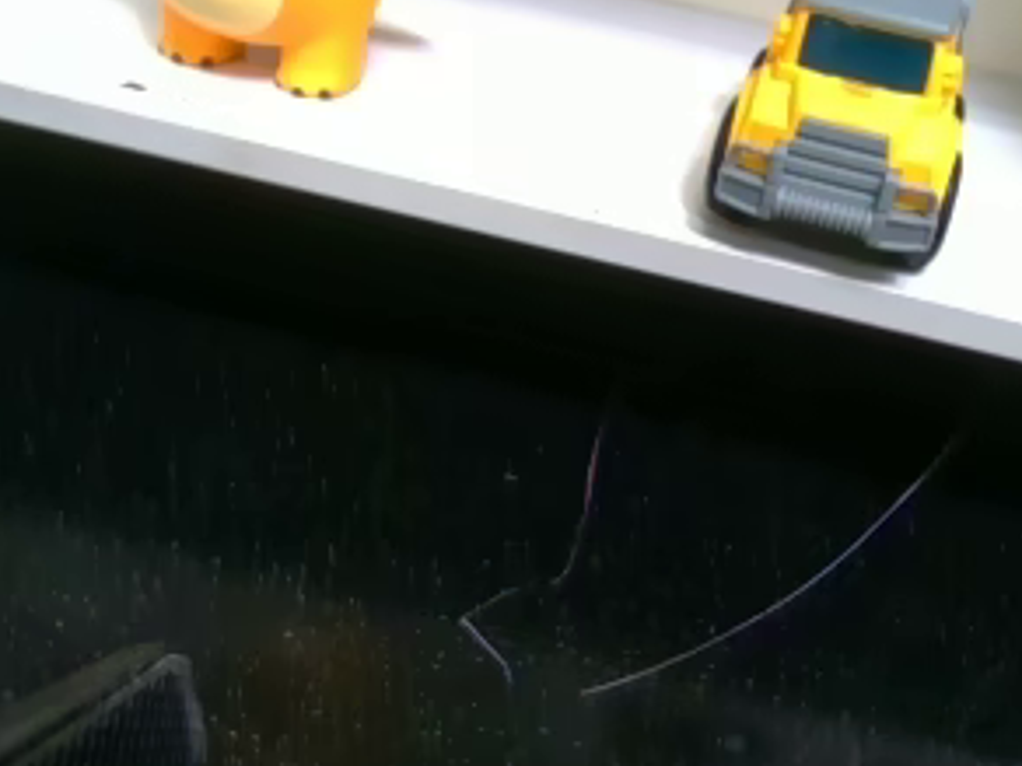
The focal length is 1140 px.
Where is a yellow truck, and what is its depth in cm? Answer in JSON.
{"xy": [831, 169], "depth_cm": 27.5}
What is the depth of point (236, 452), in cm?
34.2
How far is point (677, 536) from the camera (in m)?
0.343
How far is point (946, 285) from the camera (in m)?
0.302
